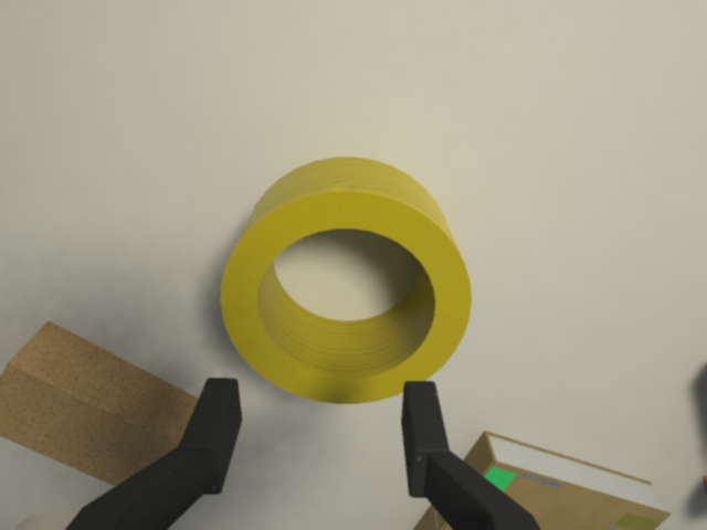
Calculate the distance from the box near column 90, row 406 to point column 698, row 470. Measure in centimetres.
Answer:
around 37.5cm
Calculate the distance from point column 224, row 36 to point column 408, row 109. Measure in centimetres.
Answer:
around 8.3cm
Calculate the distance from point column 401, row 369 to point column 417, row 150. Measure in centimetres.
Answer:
around 10.0cm
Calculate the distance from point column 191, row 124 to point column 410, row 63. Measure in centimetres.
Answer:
around 10.0cm
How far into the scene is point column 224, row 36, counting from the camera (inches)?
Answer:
around 8.1in
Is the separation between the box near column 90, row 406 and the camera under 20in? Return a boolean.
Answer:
true
